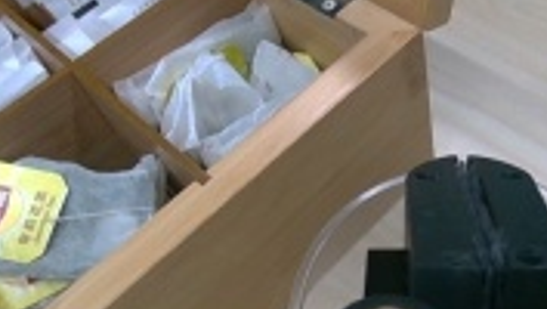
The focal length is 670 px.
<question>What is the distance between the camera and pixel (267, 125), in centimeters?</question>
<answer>19.8 centimeters</answer>
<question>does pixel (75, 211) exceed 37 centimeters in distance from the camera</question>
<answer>No</answer>
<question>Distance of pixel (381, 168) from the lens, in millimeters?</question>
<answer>237 millimeters</answer>
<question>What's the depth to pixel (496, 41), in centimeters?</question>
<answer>29.5 centimeters</answer>
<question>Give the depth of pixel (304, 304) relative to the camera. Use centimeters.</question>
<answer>23.7 centimeters</answer>
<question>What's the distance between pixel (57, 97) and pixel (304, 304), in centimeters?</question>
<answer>10.6 centimeters</answer>
